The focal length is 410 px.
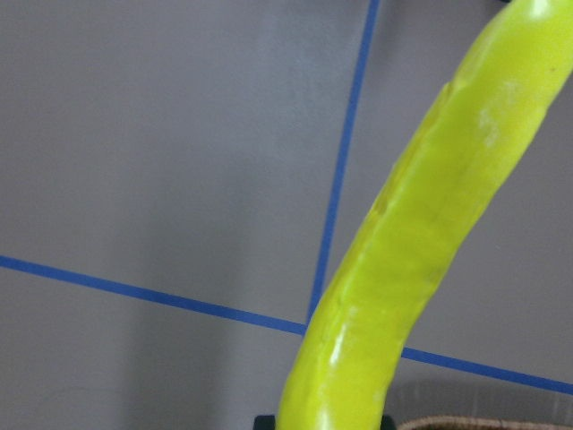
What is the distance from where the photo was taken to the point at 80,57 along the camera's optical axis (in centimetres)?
42.7

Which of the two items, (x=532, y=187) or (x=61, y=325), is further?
(x=532, y=187)

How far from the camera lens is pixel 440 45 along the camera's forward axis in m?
0.459

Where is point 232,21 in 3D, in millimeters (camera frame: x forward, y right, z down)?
(445, -59, -207)

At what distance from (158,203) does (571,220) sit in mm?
433

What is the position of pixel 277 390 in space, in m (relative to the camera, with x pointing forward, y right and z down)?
(0.392, -0.008, 0.168)

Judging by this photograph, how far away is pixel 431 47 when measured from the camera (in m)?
0.458

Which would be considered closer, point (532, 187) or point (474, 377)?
point (474, 377)

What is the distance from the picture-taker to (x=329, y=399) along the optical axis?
13.9 centimetres

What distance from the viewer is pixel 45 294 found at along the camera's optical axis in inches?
15.35

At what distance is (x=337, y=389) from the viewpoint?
0.139 meters

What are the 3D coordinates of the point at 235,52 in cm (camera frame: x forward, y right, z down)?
(44.0, -5.4, -17.2)

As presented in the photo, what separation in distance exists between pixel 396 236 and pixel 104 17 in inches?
16.81

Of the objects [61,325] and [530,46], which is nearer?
[530,46]

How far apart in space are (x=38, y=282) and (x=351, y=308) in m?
0.358

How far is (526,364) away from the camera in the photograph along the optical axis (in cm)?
41.3

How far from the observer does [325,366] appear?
141 millimetres

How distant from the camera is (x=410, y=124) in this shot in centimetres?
44.3

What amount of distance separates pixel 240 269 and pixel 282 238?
0.051 metres

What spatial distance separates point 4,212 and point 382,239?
1.300ft

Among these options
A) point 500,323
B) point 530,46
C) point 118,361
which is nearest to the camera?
point 530,46

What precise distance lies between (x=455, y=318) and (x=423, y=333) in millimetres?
37

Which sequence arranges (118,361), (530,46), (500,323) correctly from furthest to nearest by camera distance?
(500,323)
(118,361)
(530,46)
